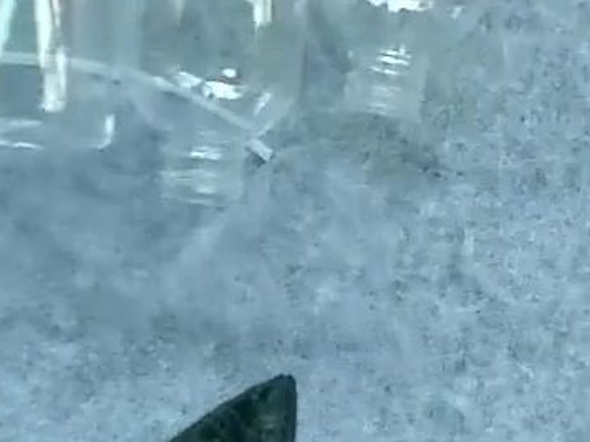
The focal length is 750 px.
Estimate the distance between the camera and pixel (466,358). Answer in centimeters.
About 20.4cm
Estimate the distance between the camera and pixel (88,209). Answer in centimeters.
About 20.1cm
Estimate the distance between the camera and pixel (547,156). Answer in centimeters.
About 20.2cm
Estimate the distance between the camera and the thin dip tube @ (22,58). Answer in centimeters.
About 20.0cm
